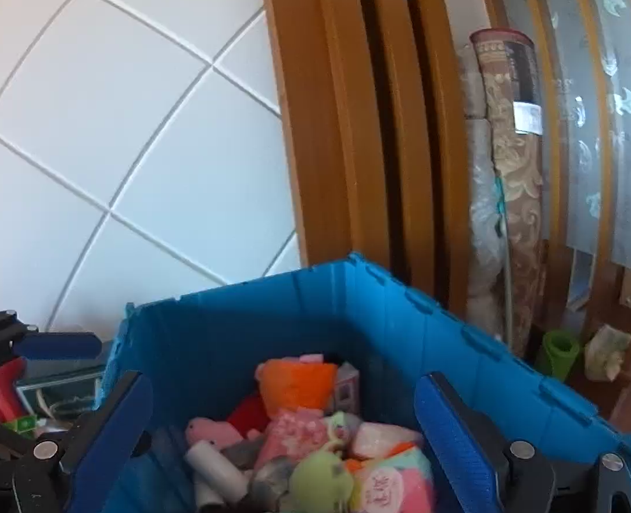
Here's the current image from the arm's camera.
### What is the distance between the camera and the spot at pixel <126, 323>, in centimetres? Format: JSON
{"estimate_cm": 44.8}

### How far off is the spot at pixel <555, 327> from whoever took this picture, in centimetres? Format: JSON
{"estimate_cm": 113.2}

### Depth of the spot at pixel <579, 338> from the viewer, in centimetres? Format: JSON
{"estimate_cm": 102.4}

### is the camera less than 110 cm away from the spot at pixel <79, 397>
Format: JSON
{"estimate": true}

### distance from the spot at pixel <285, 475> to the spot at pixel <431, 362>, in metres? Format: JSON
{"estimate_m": 0.218}

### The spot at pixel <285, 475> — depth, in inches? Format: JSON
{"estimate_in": 12.2}

